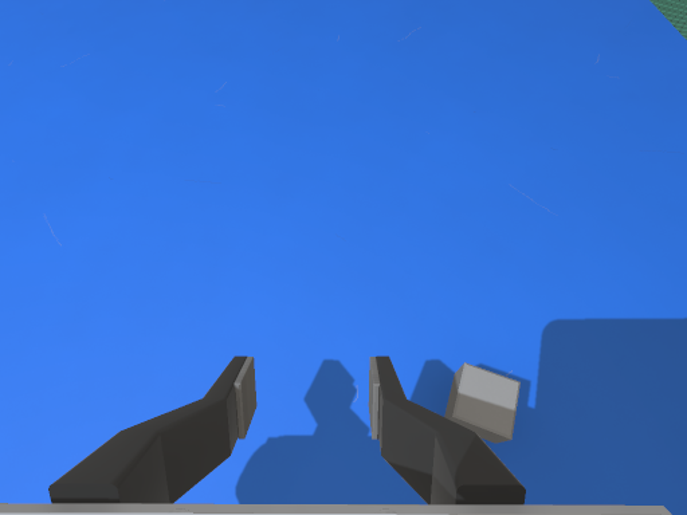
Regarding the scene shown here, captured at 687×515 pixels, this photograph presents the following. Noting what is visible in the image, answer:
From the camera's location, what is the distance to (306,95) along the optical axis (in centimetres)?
24.6

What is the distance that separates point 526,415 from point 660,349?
0.212 feet

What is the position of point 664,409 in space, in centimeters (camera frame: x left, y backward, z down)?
(-12.2, -13.8, 5.8)

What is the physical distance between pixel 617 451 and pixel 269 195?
0.190 meters

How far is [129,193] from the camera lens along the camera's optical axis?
8.28 inches

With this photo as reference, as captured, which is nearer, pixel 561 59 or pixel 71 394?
pixel 71 394

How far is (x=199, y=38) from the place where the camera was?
29.1 centimetres

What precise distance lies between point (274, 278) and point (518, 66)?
0.722ft

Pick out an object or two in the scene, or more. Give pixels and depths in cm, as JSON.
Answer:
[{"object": "cube", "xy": [483, 403], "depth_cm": 12.5}]

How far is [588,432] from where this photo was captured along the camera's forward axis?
0.136 meters

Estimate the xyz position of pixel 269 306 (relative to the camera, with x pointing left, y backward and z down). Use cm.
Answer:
(3.5, -16.9, 2.3)

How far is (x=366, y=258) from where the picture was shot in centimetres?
18.0

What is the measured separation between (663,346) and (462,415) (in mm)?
97

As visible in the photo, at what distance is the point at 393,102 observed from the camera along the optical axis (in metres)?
0.238

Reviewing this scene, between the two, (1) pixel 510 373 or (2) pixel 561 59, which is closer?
(1) pixel 510 373

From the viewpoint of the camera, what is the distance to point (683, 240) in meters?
0.174

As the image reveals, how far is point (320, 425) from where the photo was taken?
142 millimetres

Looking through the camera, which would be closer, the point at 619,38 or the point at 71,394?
the point at 71,394
